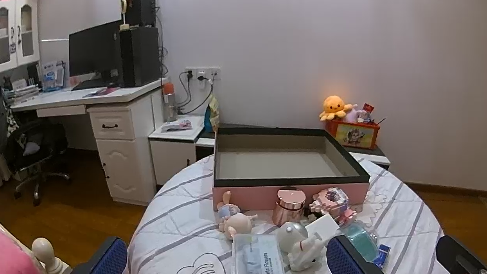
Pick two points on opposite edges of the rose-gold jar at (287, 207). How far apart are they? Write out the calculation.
Physical span ≈ 4.3 cm
Endpoints: (275, 206), (303, 210)
Span in the image = √((303 − 275)² + (210 − 206)²) = 28 px
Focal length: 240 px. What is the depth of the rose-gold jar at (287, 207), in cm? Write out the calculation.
Depth = focal length × physical span ÷ span in the image = 240 × 4.3 ÷ 28 = 36.9 cm
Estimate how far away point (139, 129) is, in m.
1.313
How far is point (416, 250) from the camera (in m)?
0.282
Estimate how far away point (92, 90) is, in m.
1.418
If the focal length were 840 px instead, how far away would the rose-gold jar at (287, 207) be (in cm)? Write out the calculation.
Depth = focal length × physical span ÷ span in the image = 840 × 4.3 ÷ 28 = 129.0 cm
